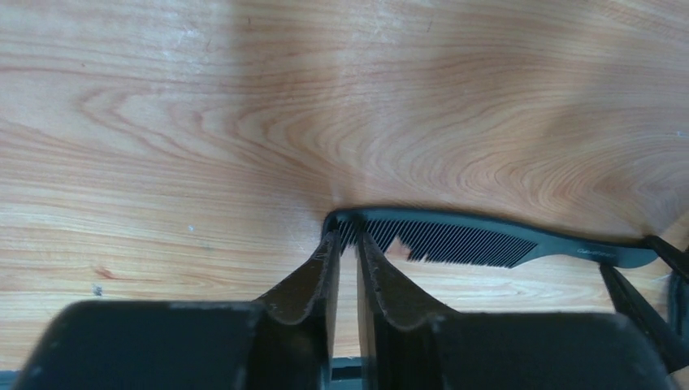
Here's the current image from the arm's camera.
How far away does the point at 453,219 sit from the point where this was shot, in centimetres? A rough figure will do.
16 centimetres.

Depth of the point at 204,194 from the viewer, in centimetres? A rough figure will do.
13 centimetres.

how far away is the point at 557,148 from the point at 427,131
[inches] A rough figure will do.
2 inches.

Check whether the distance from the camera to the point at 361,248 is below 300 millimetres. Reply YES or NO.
YES.

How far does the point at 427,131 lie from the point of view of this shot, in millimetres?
124 millimetres.

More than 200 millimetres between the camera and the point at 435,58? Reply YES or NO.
NO.

